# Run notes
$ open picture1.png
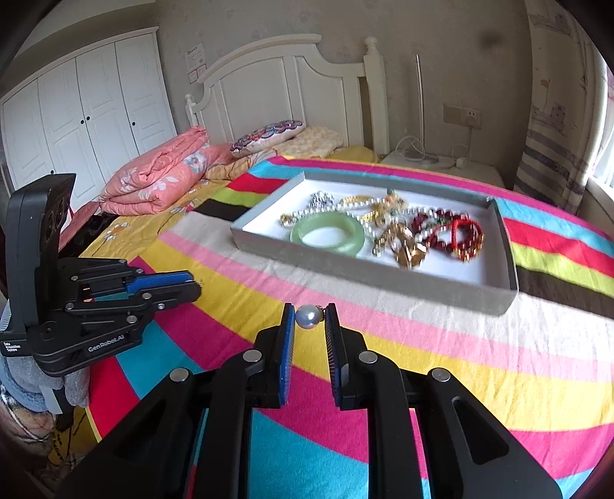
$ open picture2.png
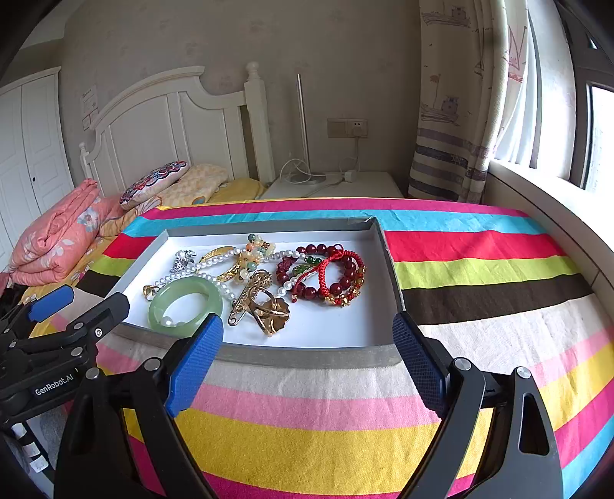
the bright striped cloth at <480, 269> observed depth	216 millimetres
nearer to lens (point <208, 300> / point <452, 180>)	point <208, 300>
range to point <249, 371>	155 millimetres
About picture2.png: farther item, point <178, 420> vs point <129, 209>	point <129, 209>
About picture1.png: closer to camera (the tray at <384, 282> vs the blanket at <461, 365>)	the blanket
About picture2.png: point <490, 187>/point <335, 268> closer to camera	point <335, 268>
